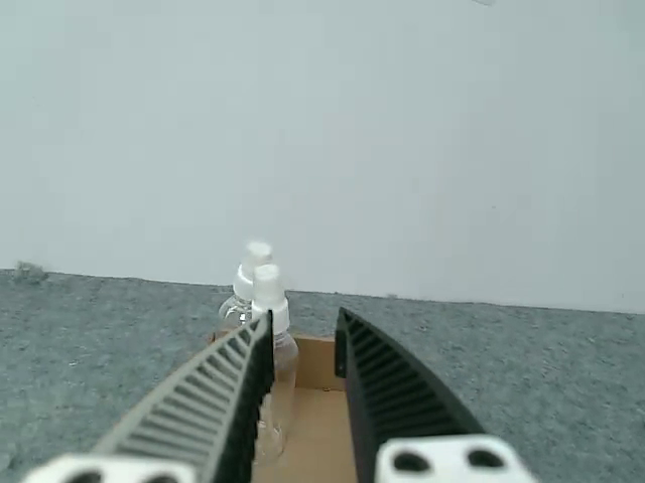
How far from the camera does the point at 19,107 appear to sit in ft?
1.439

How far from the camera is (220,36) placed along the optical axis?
42.1 centimetres

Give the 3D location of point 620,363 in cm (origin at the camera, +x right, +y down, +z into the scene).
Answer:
(27.6, 10.9, 42.1)

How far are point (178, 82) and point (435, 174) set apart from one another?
27.9cm

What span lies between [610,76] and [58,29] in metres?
0.514

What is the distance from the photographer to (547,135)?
1.535ft

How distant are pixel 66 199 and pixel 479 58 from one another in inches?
17.48

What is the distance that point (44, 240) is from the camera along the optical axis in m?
0.502

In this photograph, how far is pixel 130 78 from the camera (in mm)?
435

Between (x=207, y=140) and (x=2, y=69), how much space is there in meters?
0.193

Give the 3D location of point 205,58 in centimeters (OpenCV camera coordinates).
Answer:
(-11.0, -17.6, 43.0)

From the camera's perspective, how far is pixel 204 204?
1.659 ft

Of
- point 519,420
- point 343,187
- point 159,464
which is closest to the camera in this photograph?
point 159,464

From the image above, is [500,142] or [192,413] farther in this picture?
[500,142]

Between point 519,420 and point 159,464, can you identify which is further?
point 519,420

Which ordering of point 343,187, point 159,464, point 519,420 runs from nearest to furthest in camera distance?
point 159,464, point 519,420, point 343,187

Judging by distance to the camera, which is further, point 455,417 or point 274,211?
point 274,211

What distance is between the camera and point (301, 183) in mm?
499

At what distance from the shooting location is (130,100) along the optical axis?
1.457 feet

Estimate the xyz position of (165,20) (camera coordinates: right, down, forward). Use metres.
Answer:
(-0.141, -0.203, 0.412)

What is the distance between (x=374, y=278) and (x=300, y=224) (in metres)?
0.108

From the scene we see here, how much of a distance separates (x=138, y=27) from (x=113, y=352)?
0.287m

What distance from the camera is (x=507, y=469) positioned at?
0.071 m
